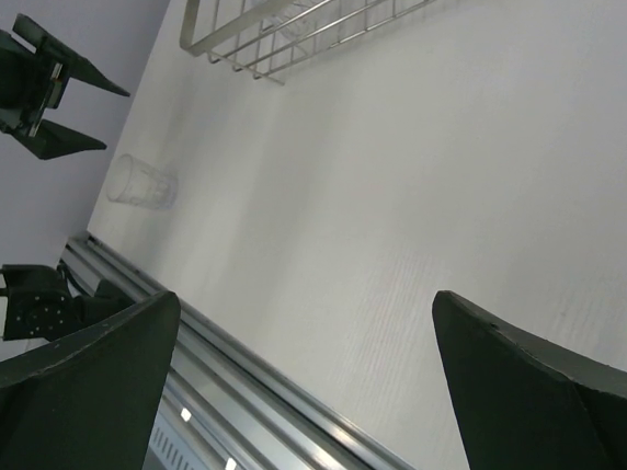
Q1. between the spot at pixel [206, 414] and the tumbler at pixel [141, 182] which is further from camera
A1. the tumbler at pixel [141, 182]

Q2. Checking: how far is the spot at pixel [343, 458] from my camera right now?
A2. 32.6 cm

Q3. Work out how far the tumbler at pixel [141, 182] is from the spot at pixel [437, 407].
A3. 44.3 cm

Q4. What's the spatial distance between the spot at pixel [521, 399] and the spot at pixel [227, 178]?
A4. 46.1 cm

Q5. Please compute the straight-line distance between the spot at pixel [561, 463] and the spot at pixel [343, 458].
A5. 28.7 cm

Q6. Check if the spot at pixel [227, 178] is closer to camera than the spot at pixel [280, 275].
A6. no

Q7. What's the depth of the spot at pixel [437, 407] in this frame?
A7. 28.9 cm

